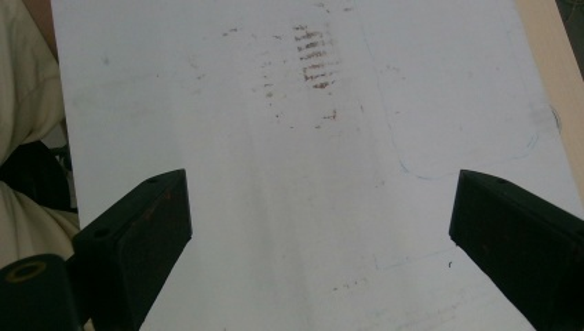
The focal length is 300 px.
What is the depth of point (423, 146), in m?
0.315
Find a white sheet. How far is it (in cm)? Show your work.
Pixel: (276, 171)
Edge pixels: (73, 165), (568, 165)
Apparent size = 568 - 73 = 495 px
Real size ~ 51.5 cm
Distance from the camera = focal length * real size / apparent size = 300 * 51.5 / 495 = 31.2 cm
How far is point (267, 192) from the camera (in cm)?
28.3
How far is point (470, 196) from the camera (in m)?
0.087
